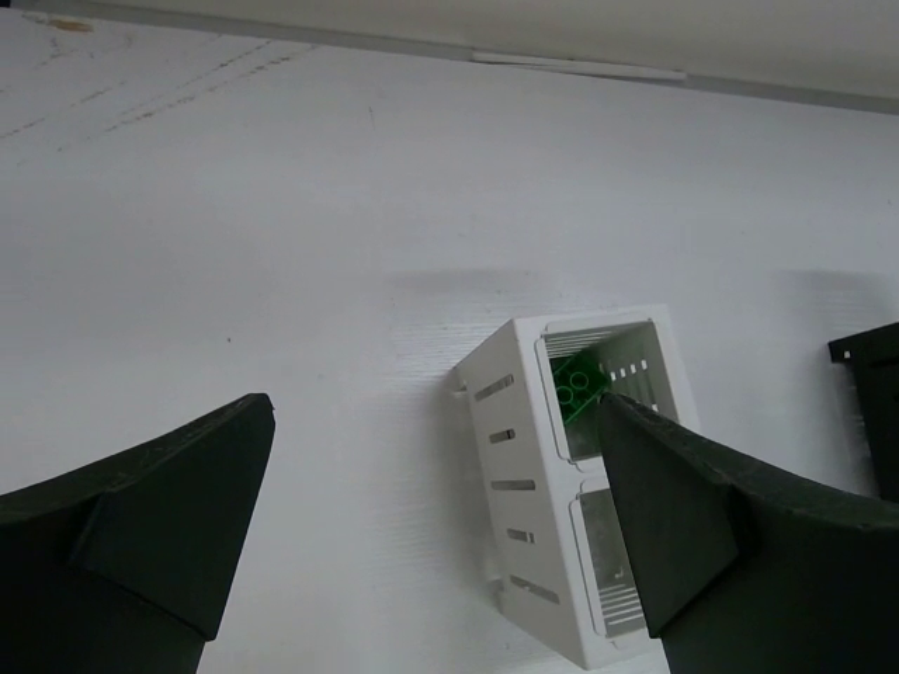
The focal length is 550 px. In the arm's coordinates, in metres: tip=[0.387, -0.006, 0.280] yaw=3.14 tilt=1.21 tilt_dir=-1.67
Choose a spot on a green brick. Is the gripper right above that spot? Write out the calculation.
Green brick: pixel (579, 386)
Where the gripper would land: (361, 476)
Gap right in the image ≈ 0.150 m
Gap up in the image ≈ 0.060 m
Image right, in the arm's axes = (cos(yaw), sin(yaw)) = (cos(3.14), sin(3.14)) = (-1.000, 0.002)
Image up, in the arm's axes = (-sin(yaw), cos(yaw)) = (-0.002, -1.000)
Move = gap right * image right + gap up * image up = 0.150 * (-1.000, 0.002) + 0.060 * (-0.002, -1.000) = (-0.150, -0.060) m
Target = tip + move = (0.387, -0.006) + (-0.150, -0.060) = (0.237, -0.066) m
Length of the move = sqrt((-0.150)^2 + (-0.060)^2) = 0.162 m
Lined up (within 0.02 m)? 0.162 >= 0.02, so no
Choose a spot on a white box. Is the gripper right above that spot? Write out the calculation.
White box: pixel (583, 479)
Where the gripper would land: (361, 476)
Gap right in the image ≈ 0.111 m
Gap up in the image ≈ -0.011 m
Image right, in the arm's axes = (cos(yaw), sin(yaw)) = (cos(3.14), sin(3.14)) = (-1.000, 0.002)
Image up, in the arm's axes = (-sin(yaw), cos(yaw)) = (-0.002, -1.000)
Move = gap right * image right + gap up * image up = 0.111 * (-1.000, 0.002) + (-0.011) * (-0.002, -1.000) = (-0.111, 0.011) m
Target = tip + move = (0.387, -0.006) + (-0.111, 0.011) = (0.276, 0.005) m
Length of the move = sqrt((-0.111)^2 + 0.011^2) = 0.112 m
Lined up (within 0.02 m)? 0.112 >= 0.02, so no
